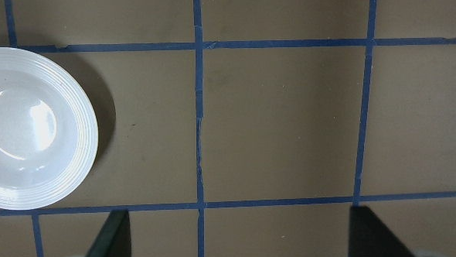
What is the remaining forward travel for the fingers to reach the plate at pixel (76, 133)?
31.7 centimetres.

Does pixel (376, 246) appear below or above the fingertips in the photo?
Below.

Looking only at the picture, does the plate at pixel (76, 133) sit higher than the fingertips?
Yes.

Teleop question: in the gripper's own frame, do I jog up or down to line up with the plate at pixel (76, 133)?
Down.

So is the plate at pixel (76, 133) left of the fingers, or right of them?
Left.

